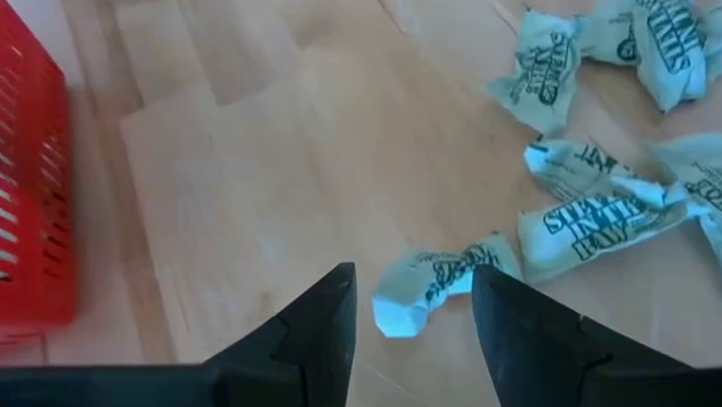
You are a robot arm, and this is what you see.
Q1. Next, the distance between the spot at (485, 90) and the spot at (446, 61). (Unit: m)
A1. 0.02 m

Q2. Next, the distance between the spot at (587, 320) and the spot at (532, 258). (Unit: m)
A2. 0.06 m

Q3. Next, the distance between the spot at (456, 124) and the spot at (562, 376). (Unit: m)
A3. 0.11 m

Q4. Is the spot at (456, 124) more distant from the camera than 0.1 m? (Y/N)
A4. Y

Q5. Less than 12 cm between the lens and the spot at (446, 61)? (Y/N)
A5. N

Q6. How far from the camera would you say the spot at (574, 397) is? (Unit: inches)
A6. 2 in

